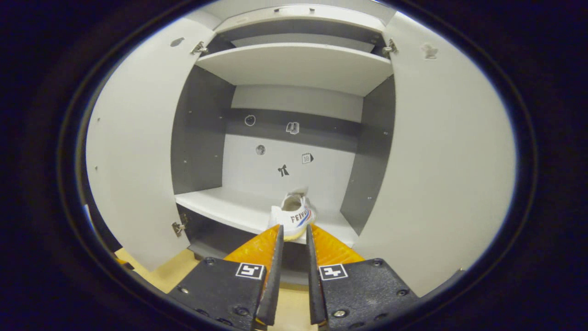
the shelved shoe near (x=293, y=217) distance from lens: 10 in.
the surface at (x=417, y=137) distance from viewpoint: 5 in.
nearest pick (the surface at (x=298, y=103), the surface at (x=406, y=135)): The surface at (x=406, y=135).
estimated depth of the surface at (x=284, y=138): 20 in.
camera range to the surface at (x=279, y=138): 20 in.
sensor-to-surface at (x=346, y=206) distance: 18 in.
